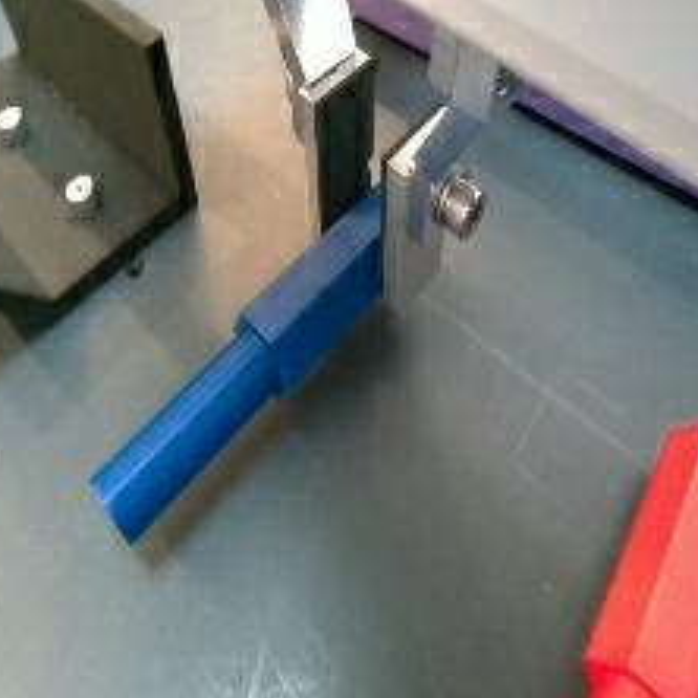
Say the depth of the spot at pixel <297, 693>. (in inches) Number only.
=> 4.3
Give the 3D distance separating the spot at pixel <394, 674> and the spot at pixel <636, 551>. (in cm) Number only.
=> 5.9
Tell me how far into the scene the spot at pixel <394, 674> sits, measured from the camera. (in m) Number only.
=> 0.110
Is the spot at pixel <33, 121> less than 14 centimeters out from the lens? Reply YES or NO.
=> NO
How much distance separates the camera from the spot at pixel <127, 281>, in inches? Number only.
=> 6.5
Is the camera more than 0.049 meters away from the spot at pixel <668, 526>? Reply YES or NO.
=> YES
